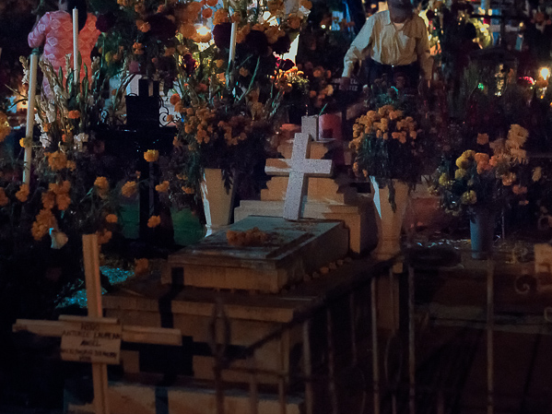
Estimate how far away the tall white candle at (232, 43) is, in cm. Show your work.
Endpoints: (234, 21), (230, 70)
Physical size: about 34.7 cm
Size in the image = sqrt((234 - 230)^2 + (70 - 21)^2) = 49 px
Focal length: about 1130 px
Depth = focal length * physical size / size in the image = 1130 * 34.7 / 49 = 800.2 cm
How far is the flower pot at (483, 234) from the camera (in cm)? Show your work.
Endpoints: (482, 209), (482, 259)
Physical size: about 34.3 cm
Size in the image = 259 - 209 = 50 px
Depth = focal length * physical size / size in the image = 1130 * 34.3 / 50 = 775.2 cm
